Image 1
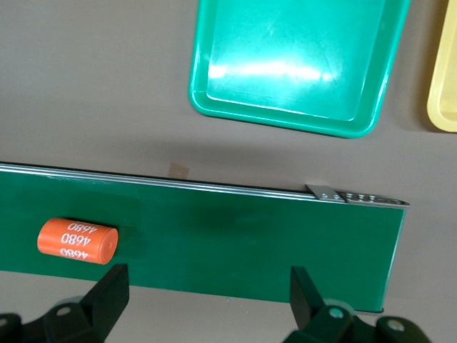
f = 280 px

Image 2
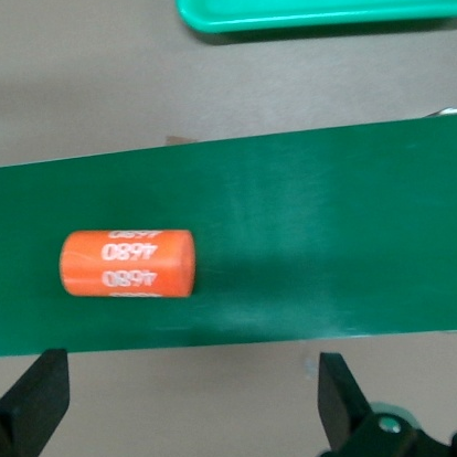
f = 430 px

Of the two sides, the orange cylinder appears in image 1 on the left.
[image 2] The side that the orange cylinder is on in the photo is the left.
